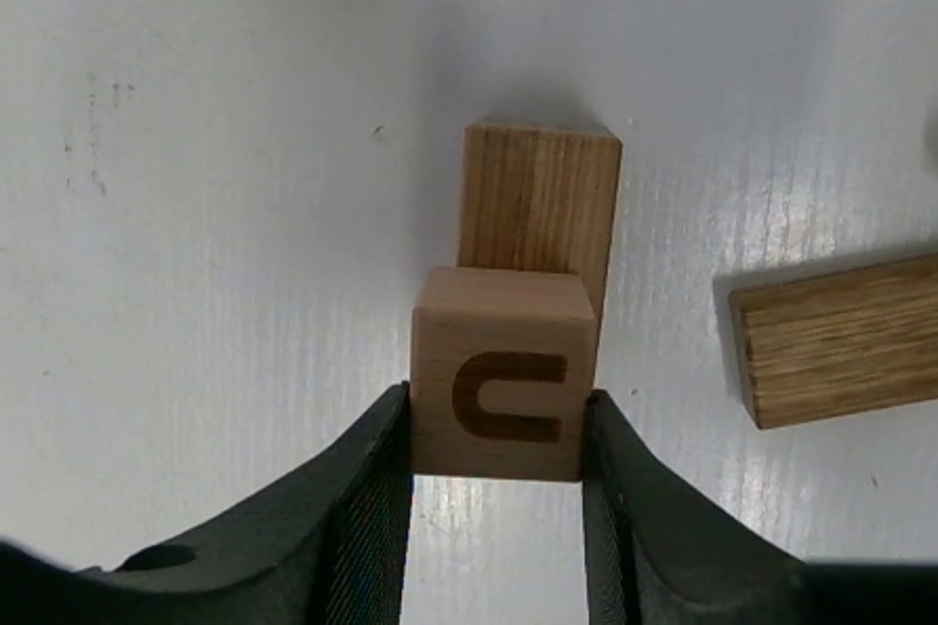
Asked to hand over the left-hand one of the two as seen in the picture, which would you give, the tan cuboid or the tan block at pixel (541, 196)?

the tan block

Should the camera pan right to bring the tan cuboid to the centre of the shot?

yes

